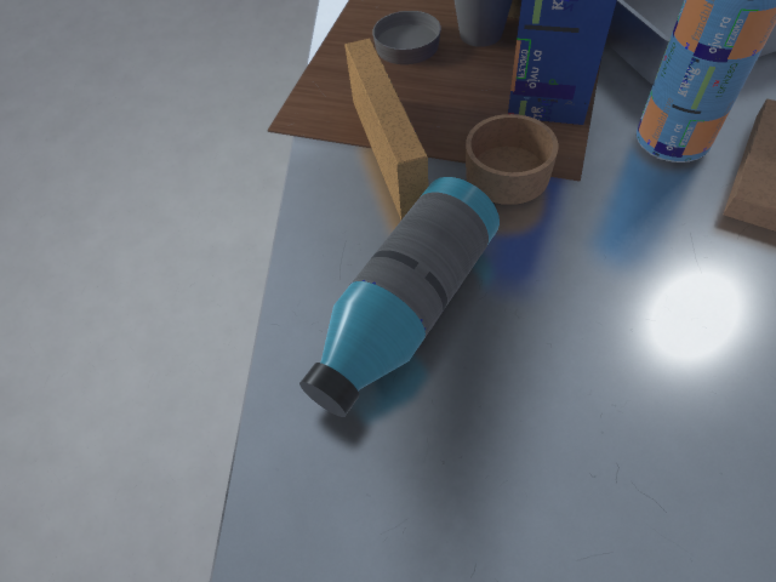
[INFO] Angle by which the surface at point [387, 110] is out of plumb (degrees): 90°
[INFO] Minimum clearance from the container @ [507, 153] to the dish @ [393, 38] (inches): 5 inches
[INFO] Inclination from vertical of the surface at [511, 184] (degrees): 2°
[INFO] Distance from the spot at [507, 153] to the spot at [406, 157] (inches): 4 inches
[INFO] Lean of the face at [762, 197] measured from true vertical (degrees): 89°
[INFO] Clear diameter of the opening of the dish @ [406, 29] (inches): 2 inches
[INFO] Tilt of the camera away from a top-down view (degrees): 34°
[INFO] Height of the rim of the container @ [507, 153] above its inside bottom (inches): 1 inch
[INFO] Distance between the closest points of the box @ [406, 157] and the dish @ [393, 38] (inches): 2 inches
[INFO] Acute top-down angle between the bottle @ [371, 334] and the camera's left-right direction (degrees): 57°
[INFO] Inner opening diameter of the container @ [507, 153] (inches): 2 inches
